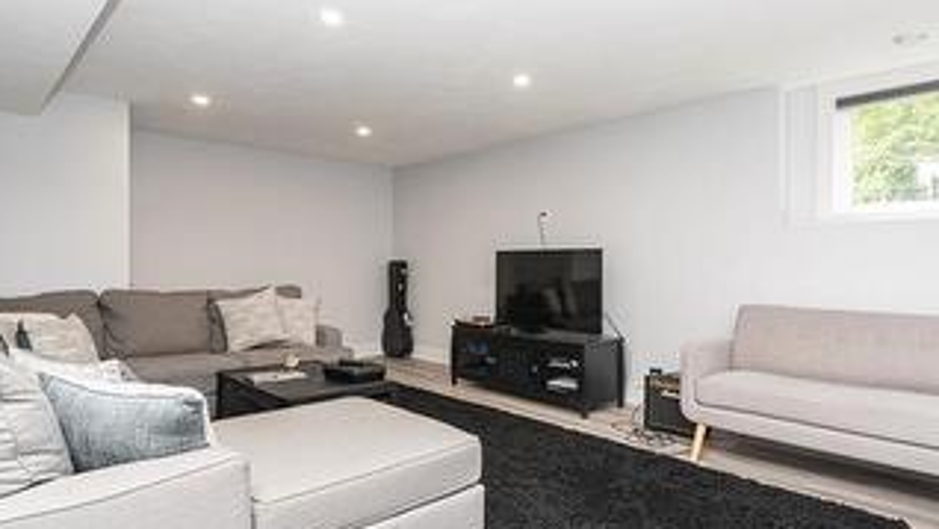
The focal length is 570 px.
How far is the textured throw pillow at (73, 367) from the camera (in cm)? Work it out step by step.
Edges: (13, 358), (131, 370)
True size ≈ 36.5 cm
Size in the image = √((131 − 13)² + (370 − 358)²) = 119 px
Distance from the camera = focal length × true size ÷ size in the image = 570 × 36.5 ÷ 119 = 174.8 cm
